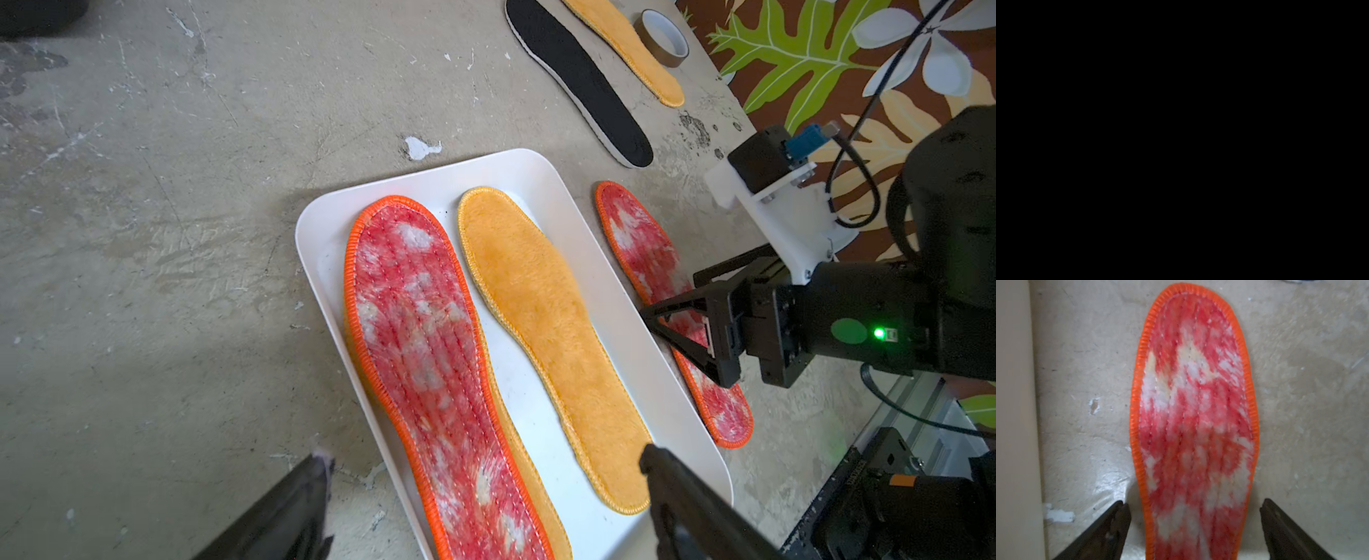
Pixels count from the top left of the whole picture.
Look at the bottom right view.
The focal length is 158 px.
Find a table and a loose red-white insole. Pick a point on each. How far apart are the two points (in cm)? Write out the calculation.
Table: at (1321, 424), depth ≈ 10.0 cm
Loose red-white insole: at (1194, 415), depth ≈ 9.1 cm
Gap across the image ≈ 8.1 cm
Depth gap = 10.0 - 9.1 = 0.9 cm
Distance = √(gap across the image² + depth gap²) = √(8.1² + 0.9²) = 8.1 cm
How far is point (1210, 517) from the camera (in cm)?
9.4
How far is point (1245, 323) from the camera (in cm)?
9.7
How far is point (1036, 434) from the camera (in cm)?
9.6
